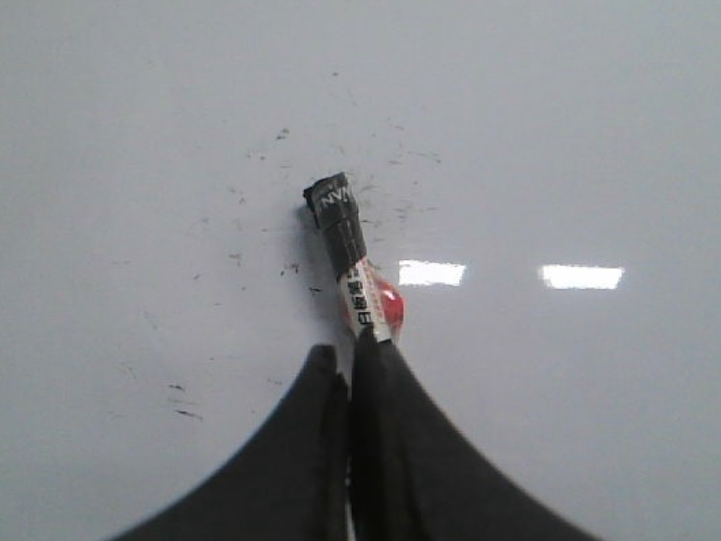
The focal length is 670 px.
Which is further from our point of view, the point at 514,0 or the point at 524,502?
the point at 514,0

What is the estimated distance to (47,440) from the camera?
1.075 feet

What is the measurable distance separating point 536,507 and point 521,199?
0.28 meters

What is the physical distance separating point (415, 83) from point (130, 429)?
22.3 centimetres

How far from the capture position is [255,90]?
0.34 meters

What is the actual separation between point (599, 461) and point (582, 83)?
0.19m

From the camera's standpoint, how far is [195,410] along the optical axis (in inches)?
12.96

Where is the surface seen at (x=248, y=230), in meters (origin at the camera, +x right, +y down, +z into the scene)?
(-0.056, -0.020, 0.335)

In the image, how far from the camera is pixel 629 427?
1.090 feet

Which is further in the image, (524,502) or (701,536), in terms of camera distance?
(701,536)

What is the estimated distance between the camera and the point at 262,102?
0.34 m

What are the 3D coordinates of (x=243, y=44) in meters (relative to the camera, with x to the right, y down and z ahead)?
(-0.061, -0.117, 0.342)

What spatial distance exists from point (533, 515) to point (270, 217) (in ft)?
0.91

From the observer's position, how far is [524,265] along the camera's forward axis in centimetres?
33.7

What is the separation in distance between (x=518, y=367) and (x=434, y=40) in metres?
0.17

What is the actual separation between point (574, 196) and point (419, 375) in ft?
0.39

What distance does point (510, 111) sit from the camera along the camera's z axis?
34.2cm

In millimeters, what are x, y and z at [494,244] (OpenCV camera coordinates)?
(67, -13, 337)

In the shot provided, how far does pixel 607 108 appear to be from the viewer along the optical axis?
0.34 m

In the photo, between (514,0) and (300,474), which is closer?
(300,474)

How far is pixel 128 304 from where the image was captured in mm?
332
